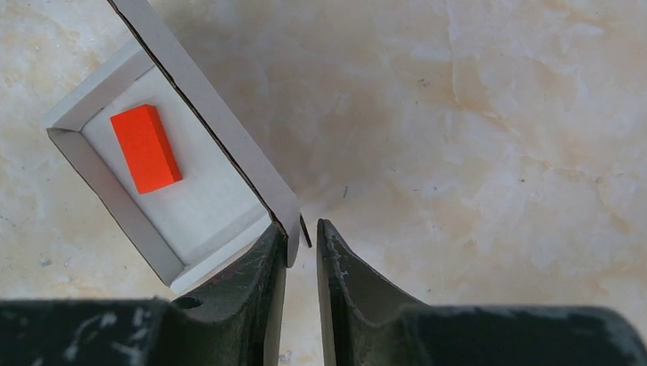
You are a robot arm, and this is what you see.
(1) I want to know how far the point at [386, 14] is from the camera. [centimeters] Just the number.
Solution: 23.5
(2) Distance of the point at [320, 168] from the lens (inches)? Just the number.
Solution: 9.6
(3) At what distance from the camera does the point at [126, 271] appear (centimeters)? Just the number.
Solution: 25.2
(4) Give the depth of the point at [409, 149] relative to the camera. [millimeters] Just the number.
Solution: 243
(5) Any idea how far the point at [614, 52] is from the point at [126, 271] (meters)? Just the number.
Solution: 0.338
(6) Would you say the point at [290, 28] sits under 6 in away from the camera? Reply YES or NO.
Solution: NO.
